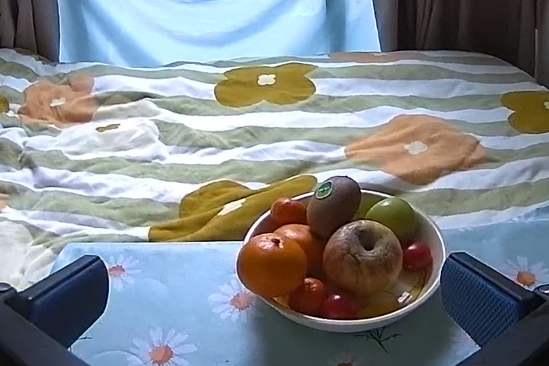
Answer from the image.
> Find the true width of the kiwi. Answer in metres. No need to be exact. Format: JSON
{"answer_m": 0.04}
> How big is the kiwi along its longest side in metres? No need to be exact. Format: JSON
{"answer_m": 0.06}
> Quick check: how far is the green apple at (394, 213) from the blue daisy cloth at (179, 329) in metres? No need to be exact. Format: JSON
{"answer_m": 0.24}
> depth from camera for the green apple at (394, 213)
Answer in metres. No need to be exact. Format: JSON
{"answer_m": 0.50}
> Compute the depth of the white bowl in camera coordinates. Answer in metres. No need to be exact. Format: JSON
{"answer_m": 0.47}
